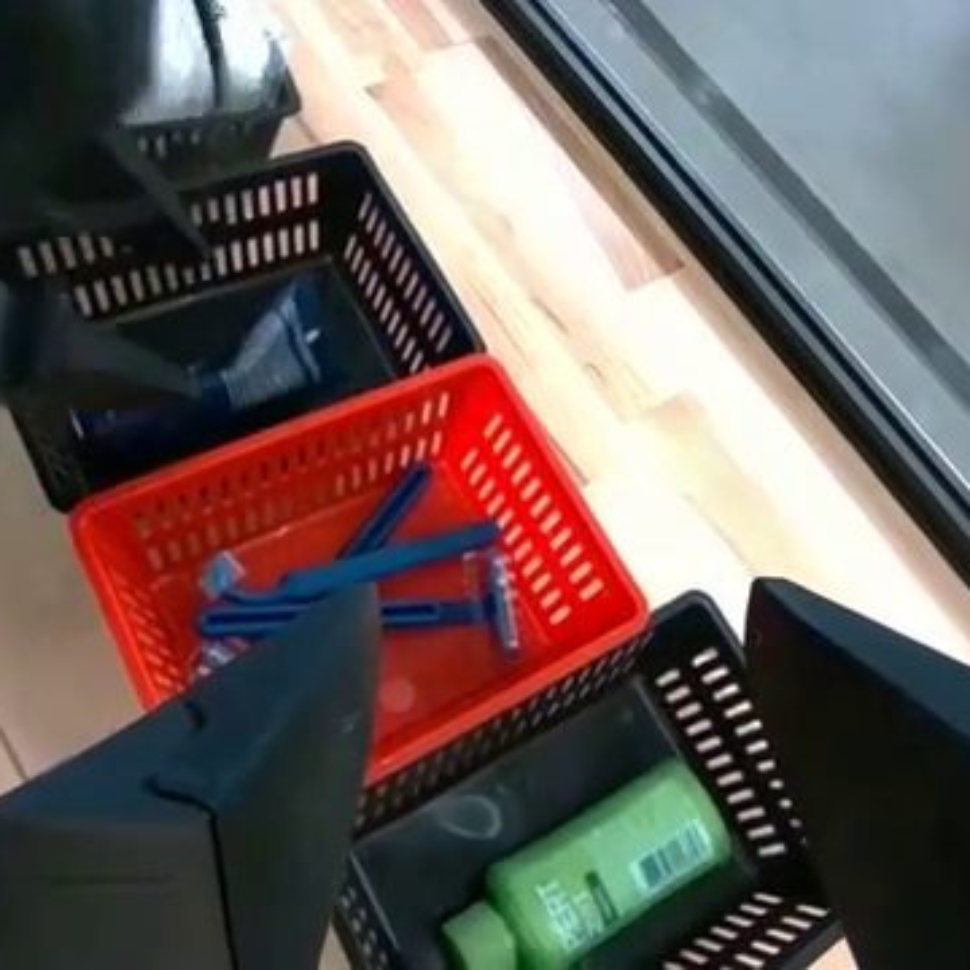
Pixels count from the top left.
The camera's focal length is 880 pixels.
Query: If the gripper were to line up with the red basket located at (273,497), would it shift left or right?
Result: left
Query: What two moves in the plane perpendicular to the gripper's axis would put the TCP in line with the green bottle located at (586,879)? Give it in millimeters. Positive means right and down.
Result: (16, 160)
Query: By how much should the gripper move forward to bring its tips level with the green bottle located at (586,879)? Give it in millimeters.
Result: 121
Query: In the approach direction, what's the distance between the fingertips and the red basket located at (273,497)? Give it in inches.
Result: 7.6
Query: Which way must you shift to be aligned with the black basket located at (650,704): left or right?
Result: right
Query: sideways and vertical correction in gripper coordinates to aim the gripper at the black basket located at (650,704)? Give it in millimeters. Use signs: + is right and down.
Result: (45, 140)
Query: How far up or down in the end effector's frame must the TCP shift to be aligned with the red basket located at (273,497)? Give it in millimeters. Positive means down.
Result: 57
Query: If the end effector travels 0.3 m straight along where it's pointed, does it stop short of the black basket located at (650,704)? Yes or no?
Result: no
